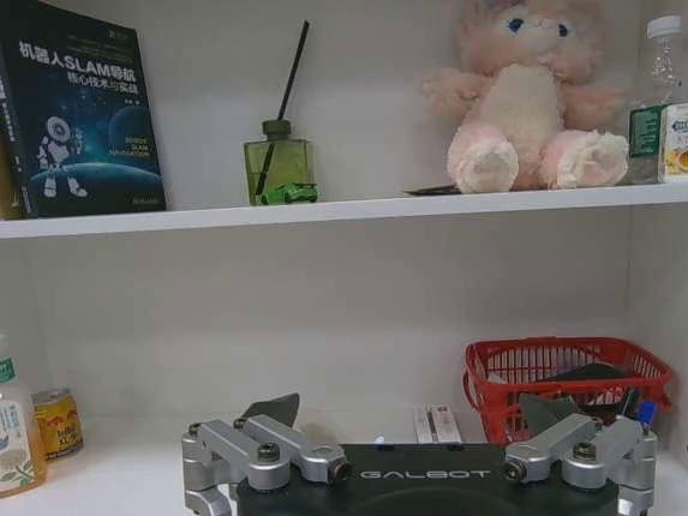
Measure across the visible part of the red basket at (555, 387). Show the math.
Real size ~ 27.4 cm
Endpoints: (465, 395), (671, 379)
Size in pixels = sqrt((671 - 465)**2 + (395 - 379)**2) = 207 px
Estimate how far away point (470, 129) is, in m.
0.514
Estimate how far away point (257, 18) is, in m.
0.636
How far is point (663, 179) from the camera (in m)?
0.485
